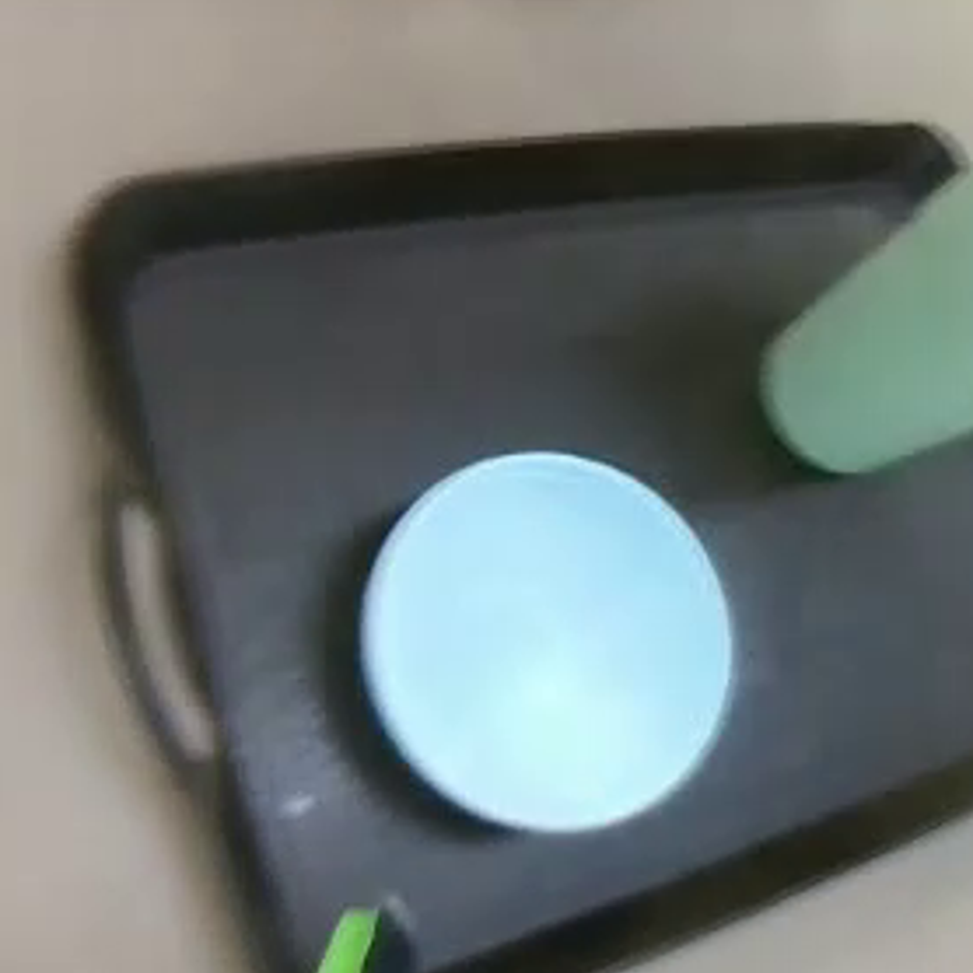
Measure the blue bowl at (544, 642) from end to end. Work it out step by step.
Real span ≈ 12.3 cm
Edges: (546, 453), (546, 834)
Apparent span = 834 - 453 = 381 px
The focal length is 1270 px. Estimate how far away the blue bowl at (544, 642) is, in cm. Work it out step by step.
Depth = focal length × real span / apparent span = 1270 × 12.3 / 381 = 41.0 cm
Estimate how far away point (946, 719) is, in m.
0.543
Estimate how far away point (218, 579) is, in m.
0.395
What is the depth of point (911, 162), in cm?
60.7
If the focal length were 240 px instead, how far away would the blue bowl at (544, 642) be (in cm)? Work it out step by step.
Depth = focal length × real span / apparent span = 240 × 12.3 / 381 = 7.7 cm
